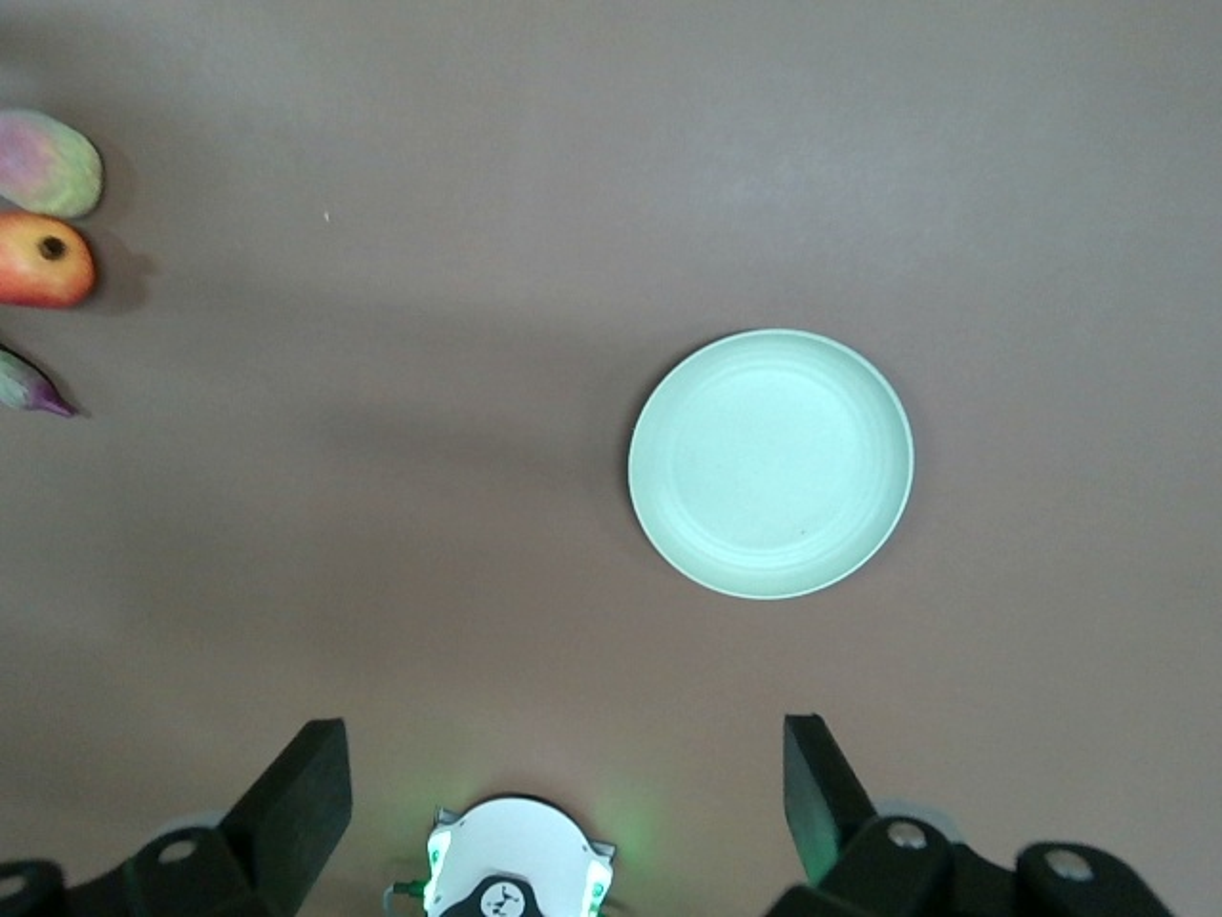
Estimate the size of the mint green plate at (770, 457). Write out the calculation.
Physical size ≈ 22.1 cm
Opposite edges: (629, 464), (911, 464)
Size in pixels = 911 − 629 = 282 px
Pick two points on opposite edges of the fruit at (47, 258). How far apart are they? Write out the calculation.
Physical size ≈ 6.9 cm
Opposite edges: (47, 218), (47, 306)
Size in pixels = 306 − 218 = 88 px
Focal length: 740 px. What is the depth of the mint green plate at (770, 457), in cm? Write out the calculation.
Depth = focal length × physical size ÷ size in pixels = 740 × 22.1 ÷ 282 = 58.0 cm
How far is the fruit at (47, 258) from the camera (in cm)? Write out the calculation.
Depth = focal length × physical size ÷ size in pixels = 740 × 6.9 ÷ 88 = 58.0 cm
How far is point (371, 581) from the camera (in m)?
0.670
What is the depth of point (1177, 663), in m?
0.616
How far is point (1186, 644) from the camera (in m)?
0.611
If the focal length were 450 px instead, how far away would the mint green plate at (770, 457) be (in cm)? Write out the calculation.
Depth = focal length × physical size ÷ size in pixels = 450 × 22.1 ÷ 282 = 35.3 cm
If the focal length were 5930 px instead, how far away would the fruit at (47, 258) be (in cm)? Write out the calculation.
Depth = focal length × physical size ÷ size in pixels = 5930 × 6.9 ÷ 88 = 465.0 cm
